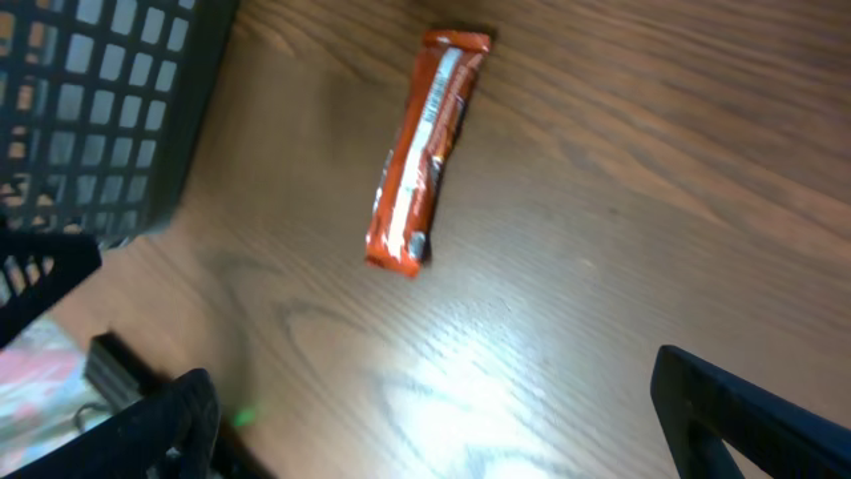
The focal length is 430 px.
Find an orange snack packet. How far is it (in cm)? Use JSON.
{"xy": [454, 52], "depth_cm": 28.9}
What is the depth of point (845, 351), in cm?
22.0
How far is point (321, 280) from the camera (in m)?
0.372
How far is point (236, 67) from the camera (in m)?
0.402
